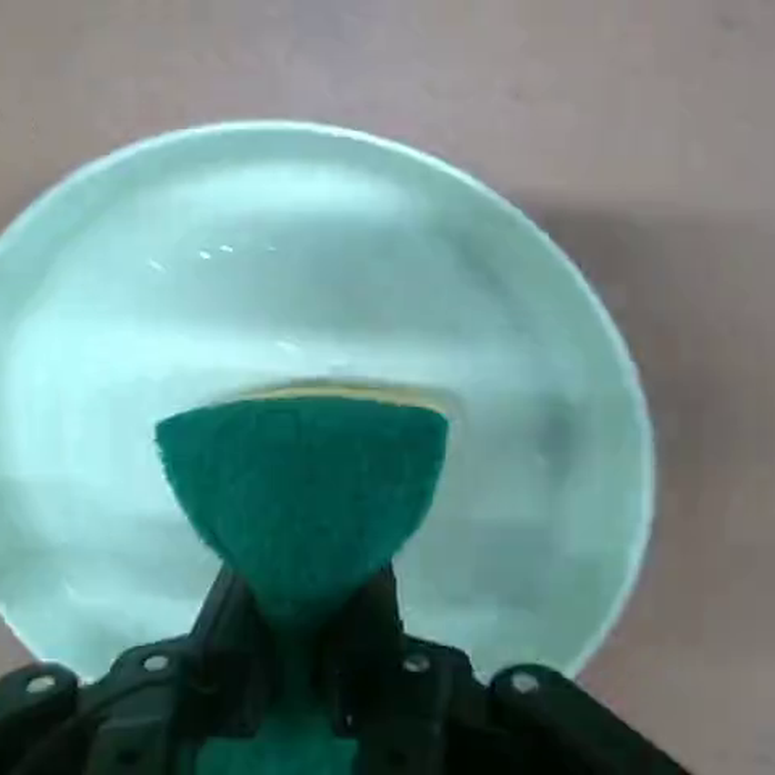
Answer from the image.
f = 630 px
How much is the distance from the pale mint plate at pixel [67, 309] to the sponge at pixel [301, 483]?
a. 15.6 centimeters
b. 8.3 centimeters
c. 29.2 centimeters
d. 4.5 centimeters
b.
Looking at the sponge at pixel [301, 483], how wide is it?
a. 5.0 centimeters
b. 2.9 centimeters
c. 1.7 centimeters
a.
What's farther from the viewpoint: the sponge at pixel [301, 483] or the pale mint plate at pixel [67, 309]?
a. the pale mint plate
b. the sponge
a.
